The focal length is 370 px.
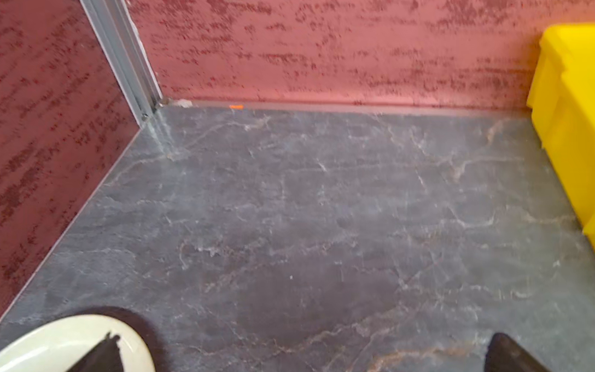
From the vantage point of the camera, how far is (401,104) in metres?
0.477

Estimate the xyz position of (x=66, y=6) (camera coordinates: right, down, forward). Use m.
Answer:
(-0.264, -0.194, 0.409)

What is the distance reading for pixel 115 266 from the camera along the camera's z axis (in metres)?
0.349

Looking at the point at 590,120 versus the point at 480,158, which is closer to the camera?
the point at 590,120

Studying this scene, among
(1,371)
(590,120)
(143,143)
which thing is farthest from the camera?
(143,143)

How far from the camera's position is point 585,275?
0.949 feet

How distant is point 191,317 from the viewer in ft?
1.013

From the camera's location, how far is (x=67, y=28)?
413 millimetres

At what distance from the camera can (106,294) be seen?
0.331 meters

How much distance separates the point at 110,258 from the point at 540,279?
14.46 inches

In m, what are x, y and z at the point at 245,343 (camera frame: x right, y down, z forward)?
(-0.038, 0.109, 0.290)

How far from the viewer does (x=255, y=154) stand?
42.3cm

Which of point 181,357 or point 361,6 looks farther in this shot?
point 361,6

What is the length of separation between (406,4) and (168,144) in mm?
314

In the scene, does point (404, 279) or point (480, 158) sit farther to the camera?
point (480, 158)

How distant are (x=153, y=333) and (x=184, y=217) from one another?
0.106m

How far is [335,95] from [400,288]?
268 mm

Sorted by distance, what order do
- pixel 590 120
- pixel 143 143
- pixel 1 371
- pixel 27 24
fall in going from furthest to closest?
1. pixel 143 143
2. pixel 27 24
3. pixel 1 371
4. pixel 590 120

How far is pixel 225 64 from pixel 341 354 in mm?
365

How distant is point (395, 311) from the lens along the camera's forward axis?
0.292m

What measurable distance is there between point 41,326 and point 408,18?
441 mm

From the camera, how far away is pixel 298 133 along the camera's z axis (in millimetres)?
439

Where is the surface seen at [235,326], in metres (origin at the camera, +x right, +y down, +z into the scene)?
(-0.048, 0.100, 0.300)
